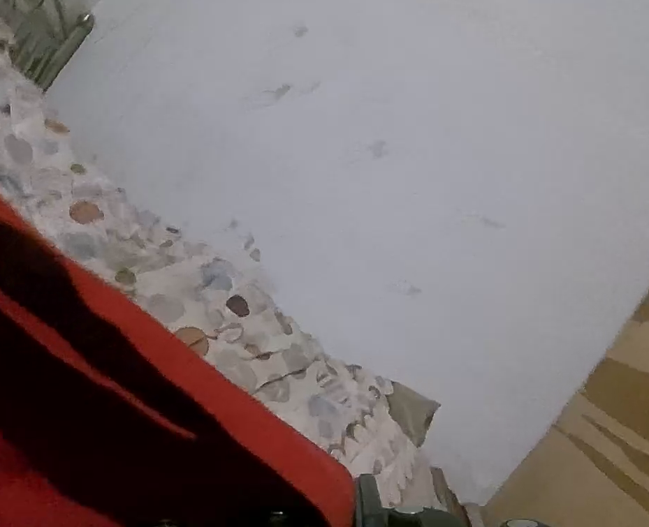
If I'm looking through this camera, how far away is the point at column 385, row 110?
164.3 cm

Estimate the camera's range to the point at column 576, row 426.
128.1 cm

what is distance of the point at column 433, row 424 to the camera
151.2 cm

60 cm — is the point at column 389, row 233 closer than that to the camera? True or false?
false

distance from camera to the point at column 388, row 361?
155.6 cm

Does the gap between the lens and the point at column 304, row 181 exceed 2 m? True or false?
false

